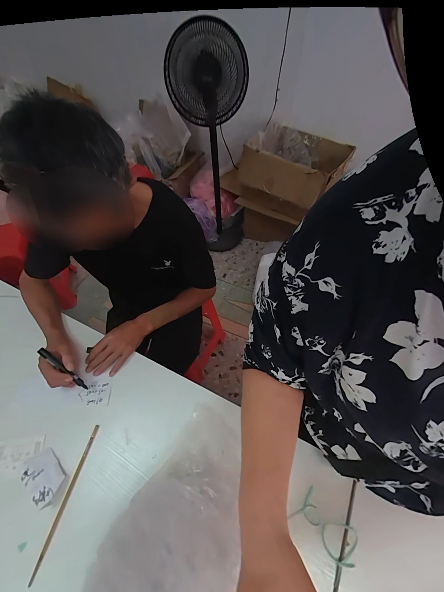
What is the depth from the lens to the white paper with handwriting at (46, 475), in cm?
46.7
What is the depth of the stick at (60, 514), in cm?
45.5
